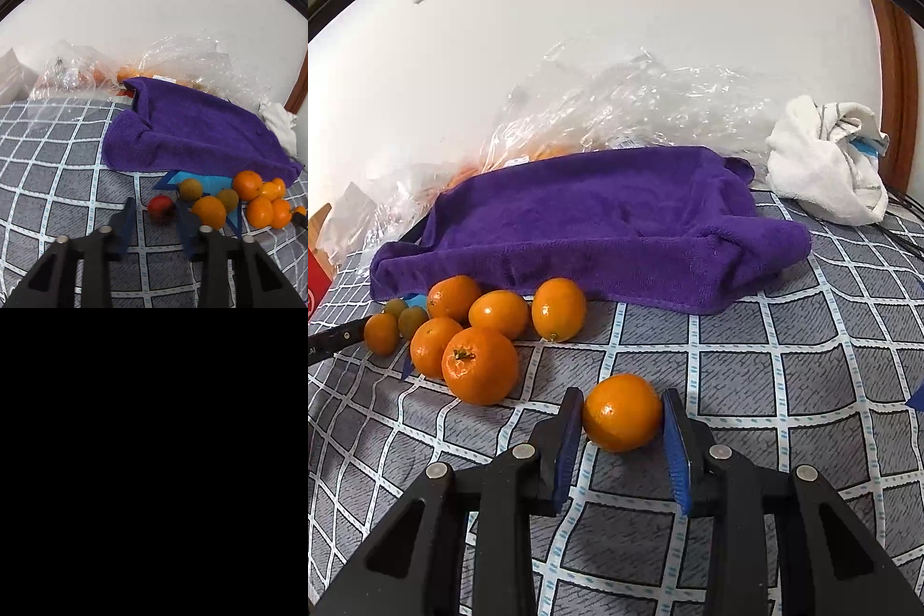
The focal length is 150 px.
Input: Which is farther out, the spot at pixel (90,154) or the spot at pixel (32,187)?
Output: the spot at pixel (90,154)
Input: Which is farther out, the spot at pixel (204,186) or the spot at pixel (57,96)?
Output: the spot at pixel (57,96)
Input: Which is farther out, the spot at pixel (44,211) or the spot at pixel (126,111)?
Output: the spot at pixel (126,111)
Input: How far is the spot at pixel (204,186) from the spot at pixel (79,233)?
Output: 137 mm
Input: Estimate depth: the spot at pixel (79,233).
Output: 91 mm
